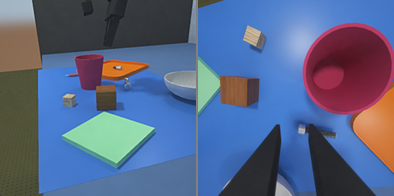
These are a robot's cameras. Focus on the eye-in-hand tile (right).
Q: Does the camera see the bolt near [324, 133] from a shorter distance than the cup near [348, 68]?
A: Nope.
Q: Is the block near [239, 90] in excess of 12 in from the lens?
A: Nope.
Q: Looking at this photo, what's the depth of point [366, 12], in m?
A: 0.160 m.
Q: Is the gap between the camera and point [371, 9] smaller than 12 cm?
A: Nope.
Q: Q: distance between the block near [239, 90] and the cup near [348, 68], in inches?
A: 6.5 in.
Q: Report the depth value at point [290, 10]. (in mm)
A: 168 mm.
